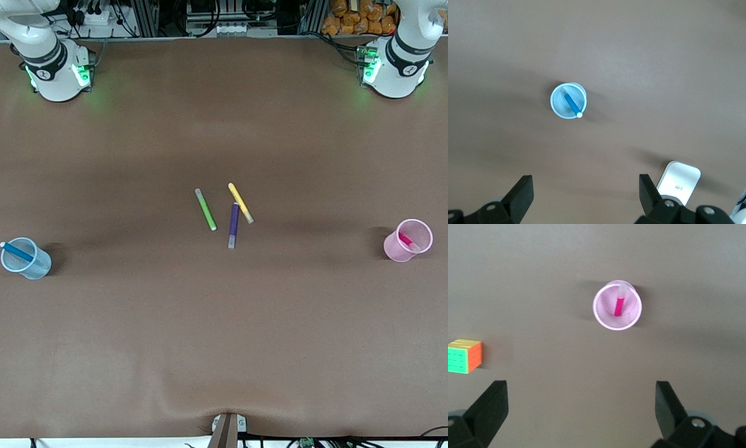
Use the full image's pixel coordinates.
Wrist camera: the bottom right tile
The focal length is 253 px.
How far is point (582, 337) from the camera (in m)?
0.593
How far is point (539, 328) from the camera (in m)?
0.601
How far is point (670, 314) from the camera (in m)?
0.561
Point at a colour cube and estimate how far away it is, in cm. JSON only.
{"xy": [462, 356], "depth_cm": 57.2}
